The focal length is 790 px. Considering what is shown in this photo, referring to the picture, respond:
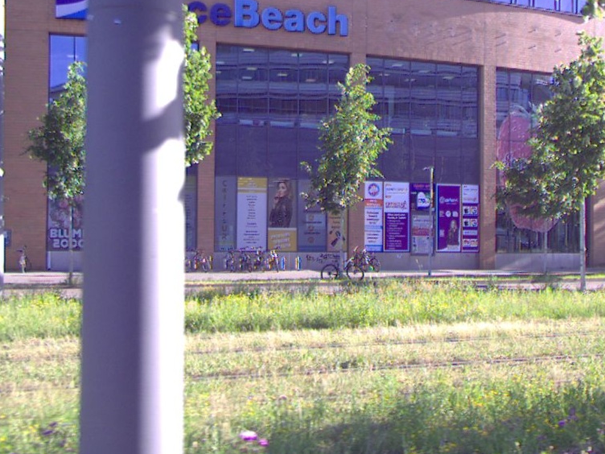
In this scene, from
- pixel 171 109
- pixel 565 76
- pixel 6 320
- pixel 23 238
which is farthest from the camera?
pixel 23 238

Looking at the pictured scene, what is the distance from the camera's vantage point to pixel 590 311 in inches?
650

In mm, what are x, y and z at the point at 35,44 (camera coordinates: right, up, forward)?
(-12046, 7898, 35488)

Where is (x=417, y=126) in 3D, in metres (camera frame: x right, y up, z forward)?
(5.99, 5.02, 41.25)

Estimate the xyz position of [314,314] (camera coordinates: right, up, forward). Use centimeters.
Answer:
(21, -148, 1404)

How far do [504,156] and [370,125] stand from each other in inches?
611

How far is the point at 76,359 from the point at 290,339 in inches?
129

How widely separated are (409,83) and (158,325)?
47.0 m

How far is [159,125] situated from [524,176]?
111 feet

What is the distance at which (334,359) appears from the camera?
990 centimetres

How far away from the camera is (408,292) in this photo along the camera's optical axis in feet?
57.2

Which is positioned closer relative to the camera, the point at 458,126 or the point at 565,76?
the point at 565,76

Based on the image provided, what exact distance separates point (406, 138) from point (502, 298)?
23879 mm

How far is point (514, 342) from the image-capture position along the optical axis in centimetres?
1190

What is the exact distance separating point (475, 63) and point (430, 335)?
32287 mm

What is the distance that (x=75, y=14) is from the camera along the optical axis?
2814mm

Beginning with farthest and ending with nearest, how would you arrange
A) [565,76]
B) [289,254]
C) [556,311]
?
[289,254], [565,76], [556,311]

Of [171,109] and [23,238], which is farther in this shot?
[23,238]

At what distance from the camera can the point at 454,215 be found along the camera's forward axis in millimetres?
41939

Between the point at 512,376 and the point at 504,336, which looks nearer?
the point at 512,376

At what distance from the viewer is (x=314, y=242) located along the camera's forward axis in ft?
129

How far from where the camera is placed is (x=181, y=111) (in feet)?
10.9

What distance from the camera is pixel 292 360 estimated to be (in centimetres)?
959
